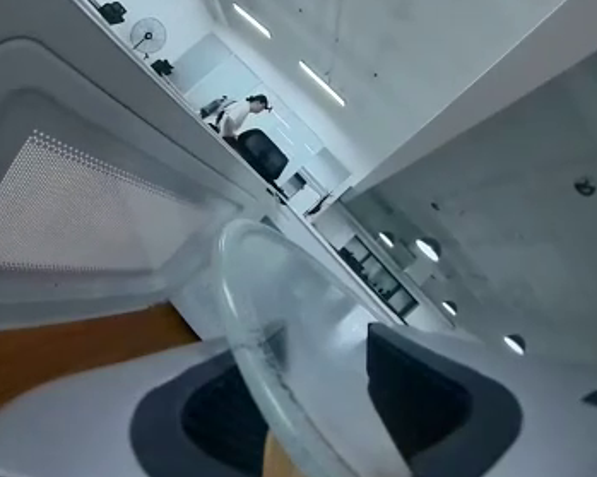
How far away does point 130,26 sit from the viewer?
120.44 inches

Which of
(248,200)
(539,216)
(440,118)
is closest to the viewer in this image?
(248,200)

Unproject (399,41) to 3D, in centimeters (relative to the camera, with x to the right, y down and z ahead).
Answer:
(112.0, -219.8, 225.4)

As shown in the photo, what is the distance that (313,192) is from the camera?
16.247 ft

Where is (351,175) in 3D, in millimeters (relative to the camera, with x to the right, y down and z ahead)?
(1040, -1237, 4873)

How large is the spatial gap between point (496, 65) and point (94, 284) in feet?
4.935

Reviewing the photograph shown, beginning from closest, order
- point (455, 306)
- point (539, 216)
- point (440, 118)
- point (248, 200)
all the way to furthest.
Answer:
point (248, 200) < point (440, 118) < point (539, 216) < point (455, 306)

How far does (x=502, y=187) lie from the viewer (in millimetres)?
2387

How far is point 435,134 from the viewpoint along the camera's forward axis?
5.345 feet

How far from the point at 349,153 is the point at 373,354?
5.081 m

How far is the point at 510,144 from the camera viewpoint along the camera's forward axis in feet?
6.243

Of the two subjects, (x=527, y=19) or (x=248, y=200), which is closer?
(x=248, y=200)

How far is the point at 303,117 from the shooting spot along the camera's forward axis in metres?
4.632

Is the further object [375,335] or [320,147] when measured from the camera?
[320,147]

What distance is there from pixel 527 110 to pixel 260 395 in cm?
263.2

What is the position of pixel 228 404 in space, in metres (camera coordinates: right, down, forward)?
(-0.021, 0.050, 0.072)

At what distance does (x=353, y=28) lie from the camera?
2.524 metres

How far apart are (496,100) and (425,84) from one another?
195.4 cm

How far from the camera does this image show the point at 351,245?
5.759 metres

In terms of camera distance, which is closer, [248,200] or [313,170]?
[248,200]

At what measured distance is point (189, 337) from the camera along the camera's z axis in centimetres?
38.7

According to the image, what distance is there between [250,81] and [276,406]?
5.307 metres

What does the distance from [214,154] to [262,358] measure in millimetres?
176
